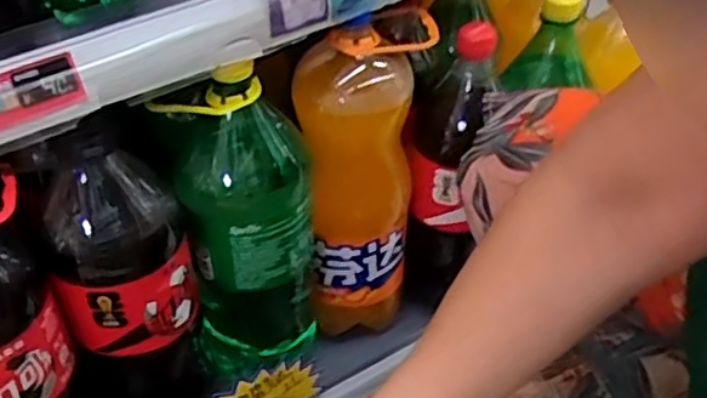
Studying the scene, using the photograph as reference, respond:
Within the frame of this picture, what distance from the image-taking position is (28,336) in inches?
18.34

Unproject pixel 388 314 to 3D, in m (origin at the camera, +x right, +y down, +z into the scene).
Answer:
(0.035, 0.118, 0.747)

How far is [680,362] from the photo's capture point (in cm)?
50.4

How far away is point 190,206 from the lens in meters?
0.556

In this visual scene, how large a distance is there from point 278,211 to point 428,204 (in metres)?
0.189

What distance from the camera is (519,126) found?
1.647 ft

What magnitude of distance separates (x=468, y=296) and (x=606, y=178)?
0.287 ft

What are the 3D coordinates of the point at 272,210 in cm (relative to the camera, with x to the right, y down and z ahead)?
(-6.2, 0.9, 55.2)

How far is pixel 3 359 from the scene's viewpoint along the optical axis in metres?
0.455

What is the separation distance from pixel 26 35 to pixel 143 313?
20.3cm

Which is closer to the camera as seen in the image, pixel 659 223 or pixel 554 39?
pixel 659 223

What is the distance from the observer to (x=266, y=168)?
630 millimetres

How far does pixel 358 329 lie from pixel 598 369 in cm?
28.4

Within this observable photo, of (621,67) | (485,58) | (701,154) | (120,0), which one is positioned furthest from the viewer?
(621,67)

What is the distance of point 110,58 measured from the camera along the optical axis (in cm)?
44.8

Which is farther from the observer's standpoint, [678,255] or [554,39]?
[554,39]

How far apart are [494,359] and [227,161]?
297 mm

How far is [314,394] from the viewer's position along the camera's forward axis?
680 mm

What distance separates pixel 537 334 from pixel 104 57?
29.6 centimetres

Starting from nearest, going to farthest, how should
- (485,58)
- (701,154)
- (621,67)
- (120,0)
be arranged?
(701,154) < (120,0) < (485,58) < (621,67)

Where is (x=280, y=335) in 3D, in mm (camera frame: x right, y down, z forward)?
(-71, 132, 699)

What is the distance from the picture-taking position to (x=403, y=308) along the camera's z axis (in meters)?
0.753
